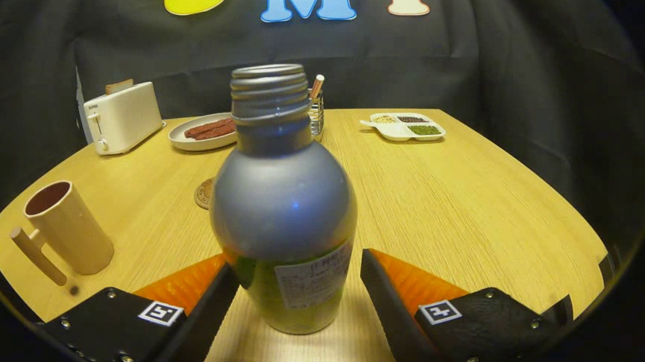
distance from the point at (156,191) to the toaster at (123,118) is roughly 34.5 centimeters
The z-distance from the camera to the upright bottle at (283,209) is 8.3 centimeters.
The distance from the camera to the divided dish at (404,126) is 49.7 centimeters.
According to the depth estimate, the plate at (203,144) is 44.0 centimeters from the camera.
